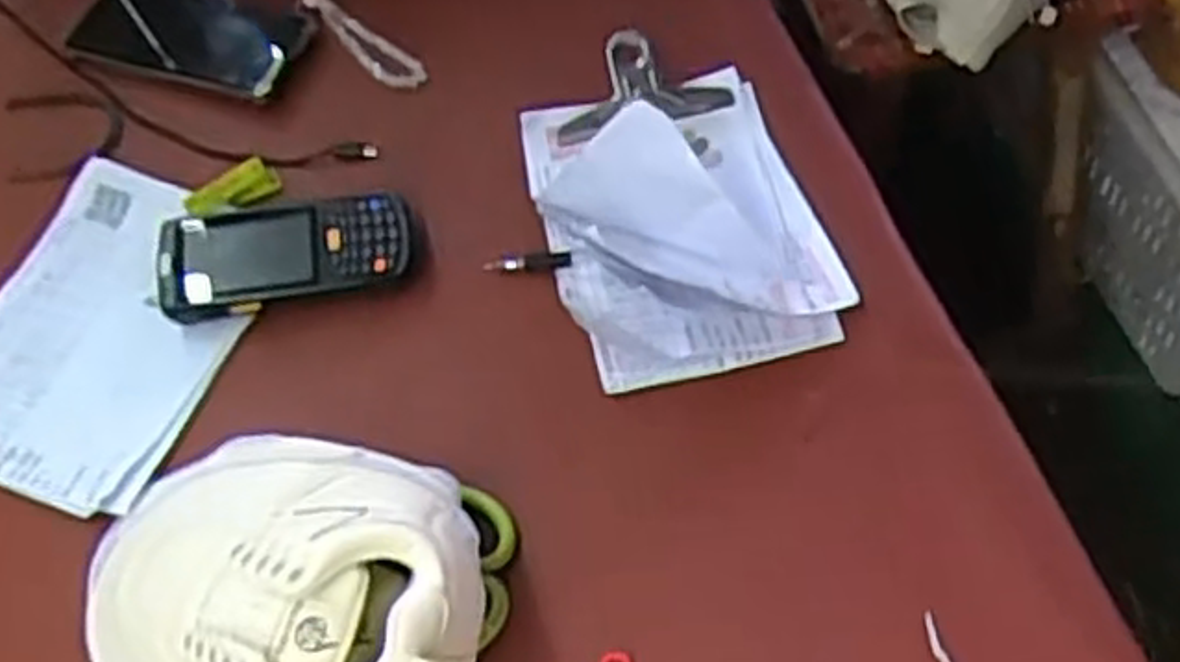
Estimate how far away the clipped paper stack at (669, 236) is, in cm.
75.1
